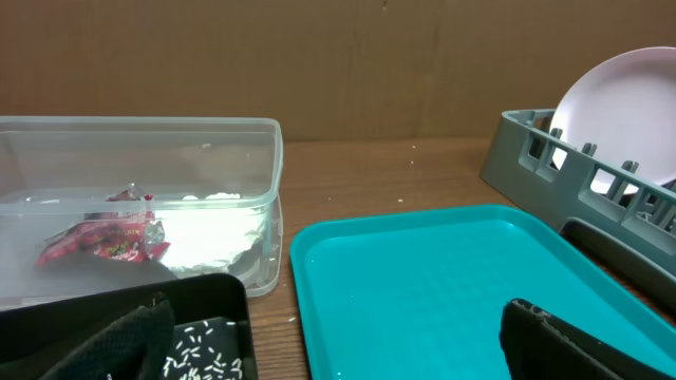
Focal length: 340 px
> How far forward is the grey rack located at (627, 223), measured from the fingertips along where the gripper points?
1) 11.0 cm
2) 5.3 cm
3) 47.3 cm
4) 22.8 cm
4
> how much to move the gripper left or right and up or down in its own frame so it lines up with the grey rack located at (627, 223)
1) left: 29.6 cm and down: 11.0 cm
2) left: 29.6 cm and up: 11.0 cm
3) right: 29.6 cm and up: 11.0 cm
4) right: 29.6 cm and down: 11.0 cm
4
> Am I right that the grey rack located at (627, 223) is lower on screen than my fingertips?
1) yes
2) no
2
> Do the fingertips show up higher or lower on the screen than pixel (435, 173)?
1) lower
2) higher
1
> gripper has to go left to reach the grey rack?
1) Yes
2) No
2
